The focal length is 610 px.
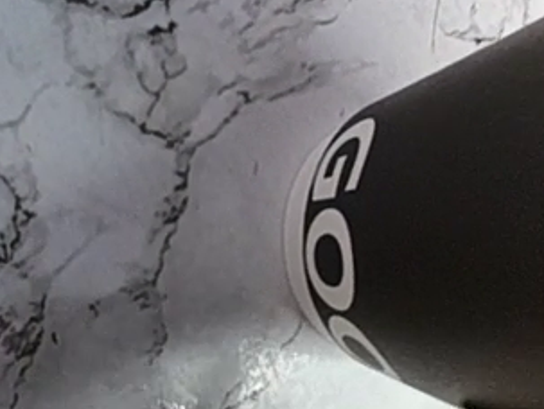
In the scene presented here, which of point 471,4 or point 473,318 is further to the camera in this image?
point 471,4

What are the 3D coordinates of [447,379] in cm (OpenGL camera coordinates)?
(2.8, -2.7, -9.0)

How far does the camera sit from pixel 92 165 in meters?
0.12

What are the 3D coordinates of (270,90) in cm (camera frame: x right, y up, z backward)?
(0.0, 2.6, -13.8)

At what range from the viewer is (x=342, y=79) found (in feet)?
0.49

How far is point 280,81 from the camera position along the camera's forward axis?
0.460 feet

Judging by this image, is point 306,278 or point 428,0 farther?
point 428,0

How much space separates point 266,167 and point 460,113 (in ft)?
0.19

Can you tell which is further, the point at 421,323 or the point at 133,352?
the point at 133,352

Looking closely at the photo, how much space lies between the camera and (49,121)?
11.4 centimetres

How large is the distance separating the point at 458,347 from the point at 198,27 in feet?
0.29

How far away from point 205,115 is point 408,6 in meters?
0.07

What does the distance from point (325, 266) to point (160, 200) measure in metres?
0.04

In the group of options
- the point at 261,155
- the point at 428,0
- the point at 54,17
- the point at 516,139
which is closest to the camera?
the point at 516,139

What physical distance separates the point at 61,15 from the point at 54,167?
3.2cm

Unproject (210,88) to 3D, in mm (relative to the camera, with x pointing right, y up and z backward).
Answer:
(-13, 25, -131)

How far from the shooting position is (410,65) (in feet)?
0.53

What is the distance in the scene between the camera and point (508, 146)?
0.07m

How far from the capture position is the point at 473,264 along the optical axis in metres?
0.08

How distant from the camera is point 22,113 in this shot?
11.1 centimetres

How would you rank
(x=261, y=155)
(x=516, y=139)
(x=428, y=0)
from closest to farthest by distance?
(x=516, y=139)
(x=261, y=155)
(x=428, y=0)

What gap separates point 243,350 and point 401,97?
6.4 centimetres

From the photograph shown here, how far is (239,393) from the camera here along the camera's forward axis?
132mm
